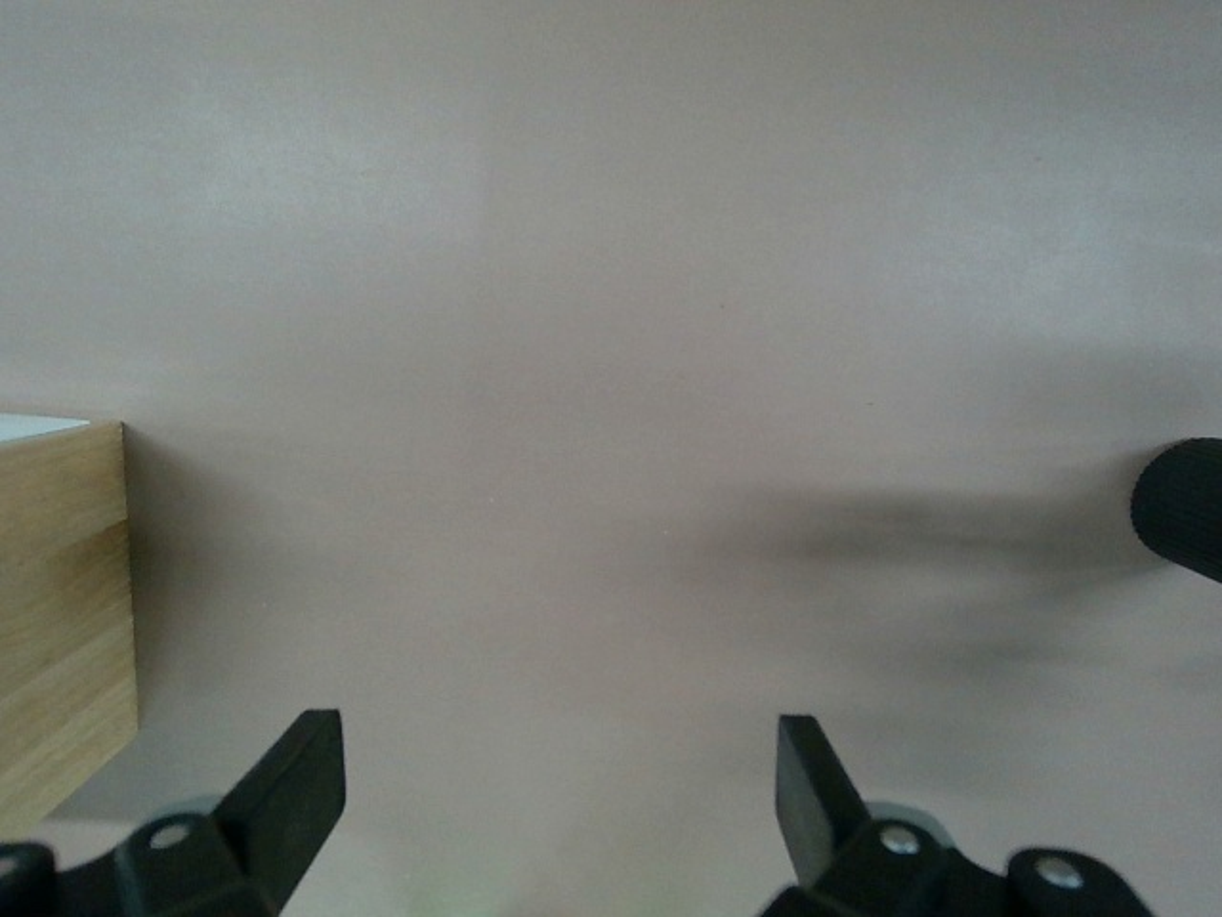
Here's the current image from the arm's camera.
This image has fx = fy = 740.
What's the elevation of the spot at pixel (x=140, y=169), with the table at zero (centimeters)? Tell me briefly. Its height is 0.0 cm.
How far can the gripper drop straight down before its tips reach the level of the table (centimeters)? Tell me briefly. I'd estimate 37.9 cm.
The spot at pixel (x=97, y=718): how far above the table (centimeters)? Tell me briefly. Its height is 4.6 cm.
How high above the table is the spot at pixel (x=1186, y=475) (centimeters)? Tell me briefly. Its height is 4.0 cm.
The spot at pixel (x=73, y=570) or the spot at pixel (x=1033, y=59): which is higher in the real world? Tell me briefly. The spot at pixel (x=73, y=570) is higher.
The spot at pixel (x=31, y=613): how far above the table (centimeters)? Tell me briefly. It's 9.9 cm up.
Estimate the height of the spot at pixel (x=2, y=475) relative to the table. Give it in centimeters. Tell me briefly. It's 11.0 cm up.
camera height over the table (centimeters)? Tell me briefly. It's 52.9 cm up.
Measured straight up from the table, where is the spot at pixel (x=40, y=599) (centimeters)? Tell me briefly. It's 9.1 cm up.
